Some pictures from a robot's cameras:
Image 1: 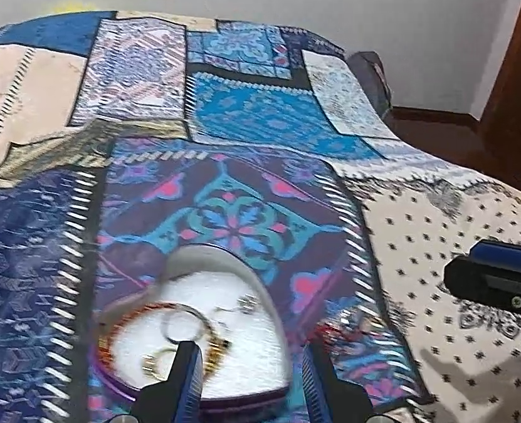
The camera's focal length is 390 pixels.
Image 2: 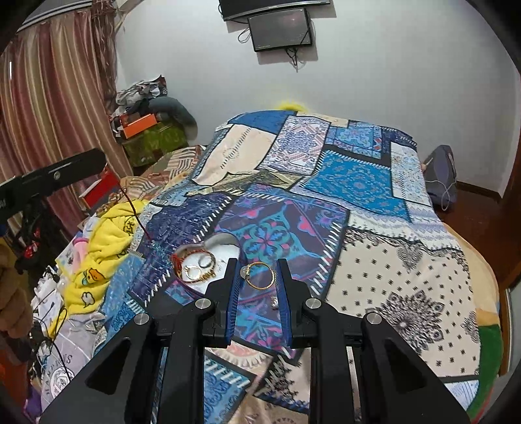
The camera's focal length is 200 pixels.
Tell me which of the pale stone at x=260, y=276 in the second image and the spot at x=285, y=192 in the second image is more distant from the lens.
Between the pale stone at x=260, y=276 in the second image and the spot at x=285, y=192 in the second image, the one lying at greater depth is the spot at x=285, y=192 in the second image.
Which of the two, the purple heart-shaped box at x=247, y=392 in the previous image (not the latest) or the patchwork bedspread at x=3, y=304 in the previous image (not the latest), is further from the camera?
Of the purple heart-shaped box at x=247, y=392 in the previous image (not the latest) and the patchwork bedspread at x=3, y=304 in the previous image (not the latest), the one farther from the camera is the patchwork bedspread.
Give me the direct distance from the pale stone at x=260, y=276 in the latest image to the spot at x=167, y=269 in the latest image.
From the pale stone at x=260, y=276 in the latest image to the spot at x=167, y=269 in the latest image it is 14.8 centimeters.
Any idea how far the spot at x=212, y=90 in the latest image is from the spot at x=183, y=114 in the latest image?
The spot at x=212, y=90 in the latest image and the spot at x=183, y=114 in the latest image are 32.7 centimeters apart.
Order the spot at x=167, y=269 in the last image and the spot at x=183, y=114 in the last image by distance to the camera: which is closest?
From the camera's viewpoint, the closer of the spot at x=167, y=269 in the last image and the spot at x=183, y=114 in the last image is the spot at x=167, y=269 in the last image.
